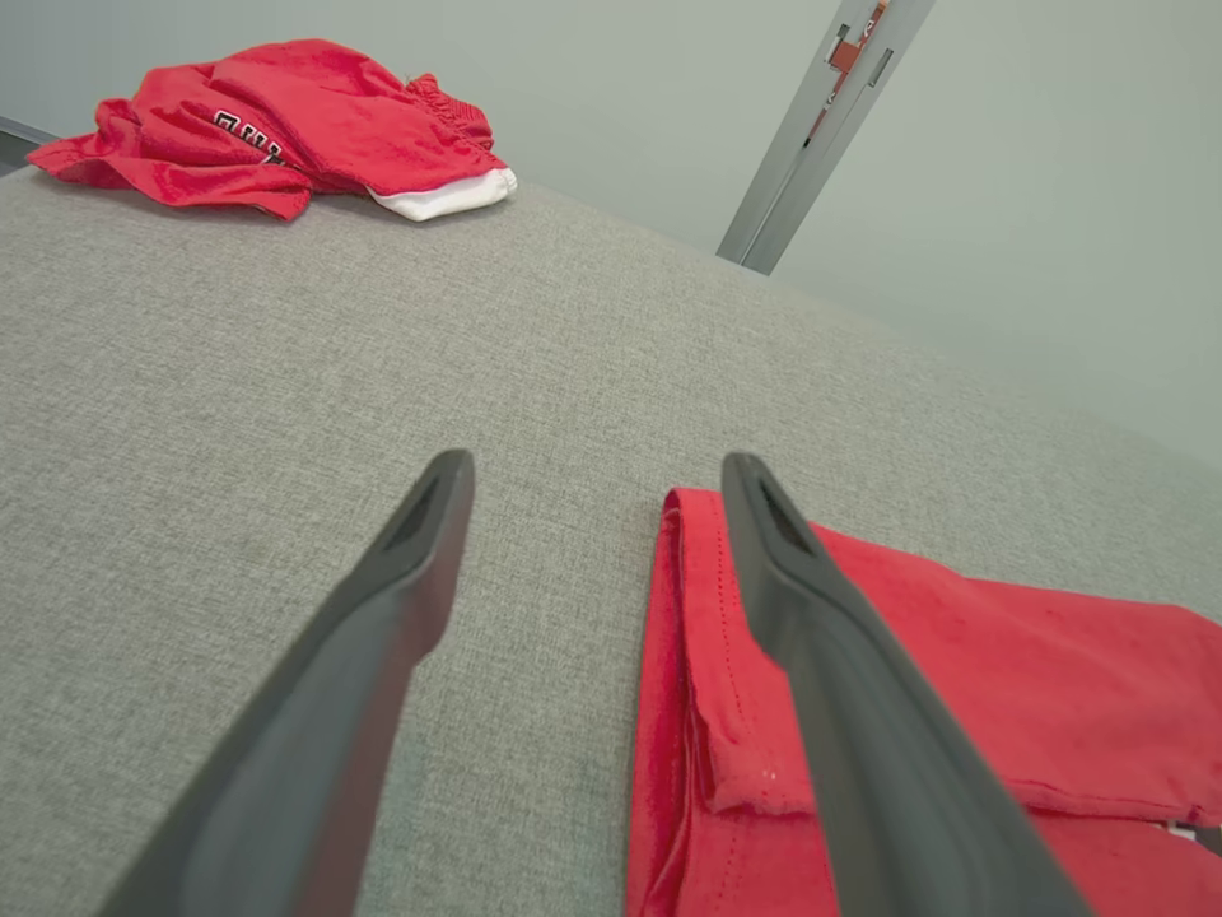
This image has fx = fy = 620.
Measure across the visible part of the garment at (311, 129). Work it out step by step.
True size ~ 23.2 cm
Endpoints: (98, 127), (489, 131)
Size in the image = sqrt((489 - 98)**2 + (131 - 127)**2) = 391 px
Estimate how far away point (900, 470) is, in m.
0.29
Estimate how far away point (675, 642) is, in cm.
18.6
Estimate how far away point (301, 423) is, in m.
0.21
